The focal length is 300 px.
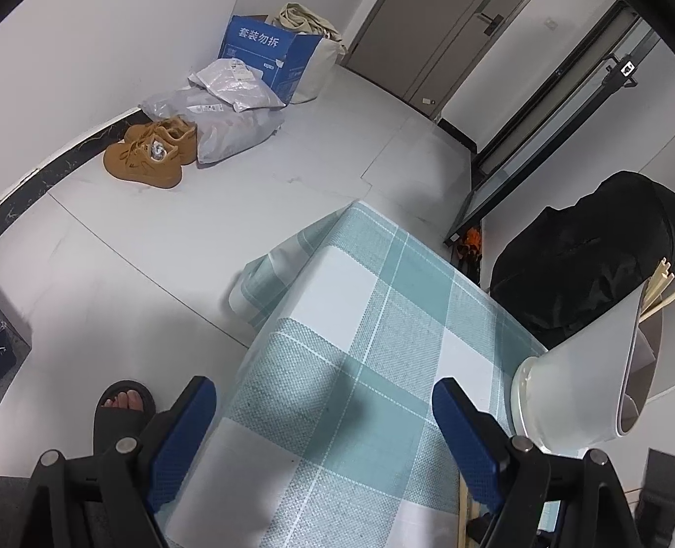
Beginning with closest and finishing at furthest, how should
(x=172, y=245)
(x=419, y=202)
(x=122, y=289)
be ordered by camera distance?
(x=122, y=289) → (x=172, y=245) → (x=419, y=202)

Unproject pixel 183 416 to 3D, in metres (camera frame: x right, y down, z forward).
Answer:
(-0.047, 0.043, 0.077)

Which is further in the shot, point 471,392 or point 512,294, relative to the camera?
point 512,294

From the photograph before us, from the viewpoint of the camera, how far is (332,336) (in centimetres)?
18.9

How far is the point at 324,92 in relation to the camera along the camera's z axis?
4.809 feet

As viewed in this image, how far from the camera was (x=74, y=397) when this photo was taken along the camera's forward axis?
1.191 feet

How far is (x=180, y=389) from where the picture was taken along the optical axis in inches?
18.75

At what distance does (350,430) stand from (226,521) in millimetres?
88

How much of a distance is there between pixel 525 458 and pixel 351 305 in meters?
0.16

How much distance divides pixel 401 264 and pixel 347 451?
161 millimetres

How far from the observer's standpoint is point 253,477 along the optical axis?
0.397 feet

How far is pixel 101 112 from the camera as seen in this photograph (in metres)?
0.57

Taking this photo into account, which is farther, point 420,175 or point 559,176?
point 420,175

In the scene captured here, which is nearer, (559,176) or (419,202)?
(559,176)

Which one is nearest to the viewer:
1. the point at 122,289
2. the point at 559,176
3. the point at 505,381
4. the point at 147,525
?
the point at 147,525

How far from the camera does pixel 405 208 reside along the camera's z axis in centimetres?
111.3

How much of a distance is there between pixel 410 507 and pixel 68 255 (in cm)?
75.7

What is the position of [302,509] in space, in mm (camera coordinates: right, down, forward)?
(-17, 121, 121)

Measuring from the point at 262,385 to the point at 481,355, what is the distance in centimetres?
19.9

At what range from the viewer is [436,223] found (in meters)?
1.16

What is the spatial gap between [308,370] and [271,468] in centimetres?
6.0

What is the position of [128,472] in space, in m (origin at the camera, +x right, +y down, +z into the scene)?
(-0.051, 0.047, 0.049)

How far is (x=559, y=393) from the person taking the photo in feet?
0.61
